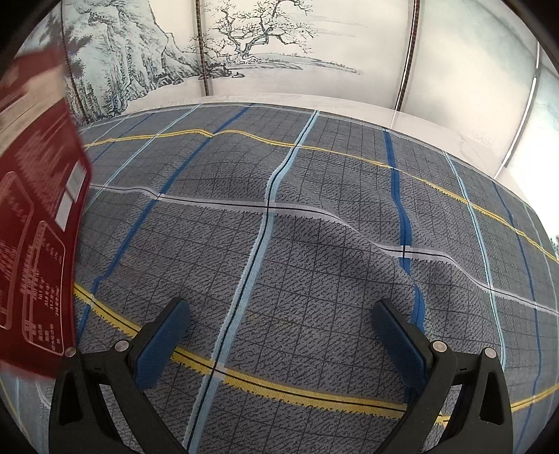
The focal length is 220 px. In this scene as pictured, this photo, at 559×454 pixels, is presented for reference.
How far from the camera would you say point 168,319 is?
0.268 ft

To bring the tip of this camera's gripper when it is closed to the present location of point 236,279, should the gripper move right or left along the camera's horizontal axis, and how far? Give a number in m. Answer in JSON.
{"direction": "left", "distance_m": 0.027}

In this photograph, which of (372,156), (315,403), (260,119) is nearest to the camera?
(315,403)

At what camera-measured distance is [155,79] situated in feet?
1.316

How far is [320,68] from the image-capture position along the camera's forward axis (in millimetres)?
376

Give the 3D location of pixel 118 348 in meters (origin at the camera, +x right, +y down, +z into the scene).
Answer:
(-0.062, 0.043, 0.057)

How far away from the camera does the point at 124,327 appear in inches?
3.86

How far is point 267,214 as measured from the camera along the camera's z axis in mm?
146

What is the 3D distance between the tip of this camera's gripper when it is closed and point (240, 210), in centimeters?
6.6

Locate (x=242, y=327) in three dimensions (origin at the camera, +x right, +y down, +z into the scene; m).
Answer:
(-0.020, 0.048, 0.104)

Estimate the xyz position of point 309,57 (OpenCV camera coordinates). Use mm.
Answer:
(65, -406, 358)

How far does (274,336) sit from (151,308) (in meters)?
0.075

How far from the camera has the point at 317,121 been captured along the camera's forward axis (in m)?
0.256

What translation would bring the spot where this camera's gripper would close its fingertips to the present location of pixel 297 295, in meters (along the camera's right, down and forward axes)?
(0.008, -0.004, -0.014)

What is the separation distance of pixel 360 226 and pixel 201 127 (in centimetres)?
23.6

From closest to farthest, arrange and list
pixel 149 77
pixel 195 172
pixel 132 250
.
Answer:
1. pixel 132 250
2. pixel 195 172
3. pixel 149 77

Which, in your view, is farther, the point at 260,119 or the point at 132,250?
the point at 260,119

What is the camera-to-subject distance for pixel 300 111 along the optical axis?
276 millimetres

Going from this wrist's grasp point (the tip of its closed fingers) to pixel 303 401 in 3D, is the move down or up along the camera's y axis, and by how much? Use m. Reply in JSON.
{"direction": "down", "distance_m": 0.043}

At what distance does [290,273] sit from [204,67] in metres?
0.564

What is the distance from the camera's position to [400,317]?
0.083m

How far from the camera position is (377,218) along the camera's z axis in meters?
0.151

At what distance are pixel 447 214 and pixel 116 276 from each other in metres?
0.279

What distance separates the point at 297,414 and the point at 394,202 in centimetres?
16.7

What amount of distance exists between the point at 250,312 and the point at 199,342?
3.3cm

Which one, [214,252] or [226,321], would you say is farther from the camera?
[214,252]

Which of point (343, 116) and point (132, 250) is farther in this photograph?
point (343, 116)
